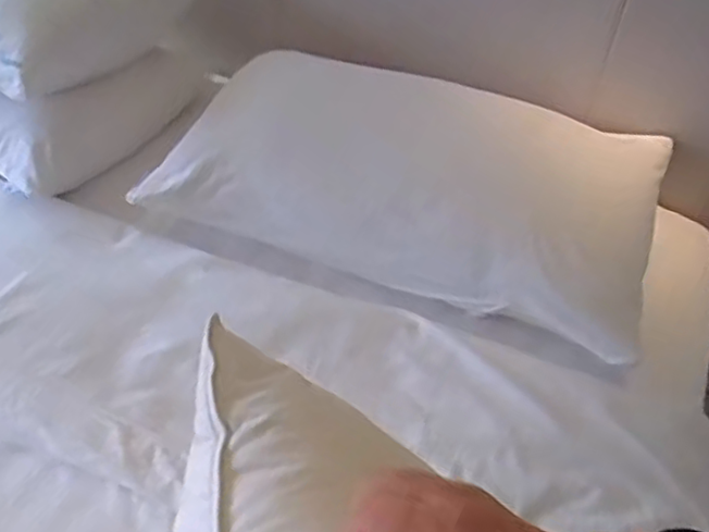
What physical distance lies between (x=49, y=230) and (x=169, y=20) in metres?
0.45

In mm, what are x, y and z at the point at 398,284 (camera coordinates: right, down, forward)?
(66, 27, 1027)

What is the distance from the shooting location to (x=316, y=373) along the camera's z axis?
899mm

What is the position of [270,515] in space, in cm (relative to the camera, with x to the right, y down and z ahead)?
(-5.3, 15.6, 43.6)

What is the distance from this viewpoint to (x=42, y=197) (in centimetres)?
109.7

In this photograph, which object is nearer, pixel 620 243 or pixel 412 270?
pixel 412 270

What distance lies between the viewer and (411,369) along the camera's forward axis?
3.031 ft

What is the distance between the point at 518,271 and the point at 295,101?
0.44 meters

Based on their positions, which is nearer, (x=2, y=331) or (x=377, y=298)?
(x=2, y=331)

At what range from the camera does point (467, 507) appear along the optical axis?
1.118 ft

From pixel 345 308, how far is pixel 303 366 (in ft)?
0.37

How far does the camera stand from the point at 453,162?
1168 millimetres

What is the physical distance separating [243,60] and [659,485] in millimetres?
1040

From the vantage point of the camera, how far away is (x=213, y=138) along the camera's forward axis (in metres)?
1.05

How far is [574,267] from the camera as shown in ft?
3.22

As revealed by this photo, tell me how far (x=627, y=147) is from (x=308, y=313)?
1.889ft

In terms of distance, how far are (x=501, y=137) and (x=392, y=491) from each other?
0.88 m

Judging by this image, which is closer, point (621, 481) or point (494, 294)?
point (621, 481)

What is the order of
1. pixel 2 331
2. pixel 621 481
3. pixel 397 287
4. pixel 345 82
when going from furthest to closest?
pixel 345 82
pixel 397 287
pixel 2 331
pixel 621 481

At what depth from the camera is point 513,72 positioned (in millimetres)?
1523

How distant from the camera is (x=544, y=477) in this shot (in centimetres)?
81.9

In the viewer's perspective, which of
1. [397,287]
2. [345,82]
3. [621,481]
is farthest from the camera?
[345,82]

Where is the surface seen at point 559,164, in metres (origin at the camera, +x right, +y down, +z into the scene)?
(0.336, -0.166, 1.124)
